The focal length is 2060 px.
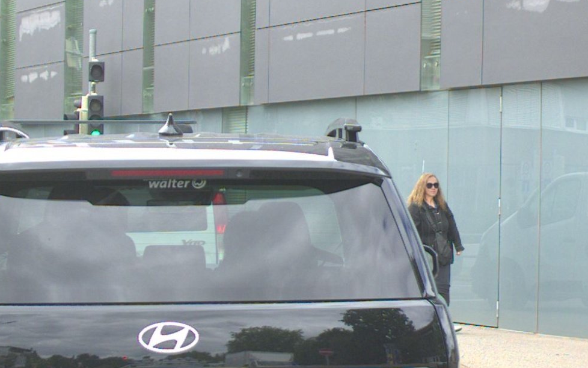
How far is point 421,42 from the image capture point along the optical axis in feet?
83.3

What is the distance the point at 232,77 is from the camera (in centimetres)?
3078

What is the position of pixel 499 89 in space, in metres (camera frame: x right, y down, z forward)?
(2.39, -1.09, 23.93)

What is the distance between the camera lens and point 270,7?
1184 inches

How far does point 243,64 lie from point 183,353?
81.8 feet

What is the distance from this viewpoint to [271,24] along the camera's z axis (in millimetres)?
30039

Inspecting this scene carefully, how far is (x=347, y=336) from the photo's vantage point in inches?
226

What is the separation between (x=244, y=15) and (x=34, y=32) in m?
10.7

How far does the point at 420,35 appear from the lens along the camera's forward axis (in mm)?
25249

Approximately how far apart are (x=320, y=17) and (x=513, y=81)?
17.2ft

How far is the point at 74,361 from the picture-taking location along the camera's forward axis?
570 centimetres

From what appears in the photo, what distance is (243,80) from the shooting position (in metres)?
30.5

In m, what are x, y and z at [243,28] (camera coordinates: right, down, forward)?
(-0.75, -2.29, 30.60)

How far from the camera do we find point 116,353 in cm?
562

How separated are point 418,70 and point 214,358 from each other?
20109mm

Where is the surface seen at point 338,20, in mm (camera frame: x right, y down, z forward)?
(594, -2180, 27706)
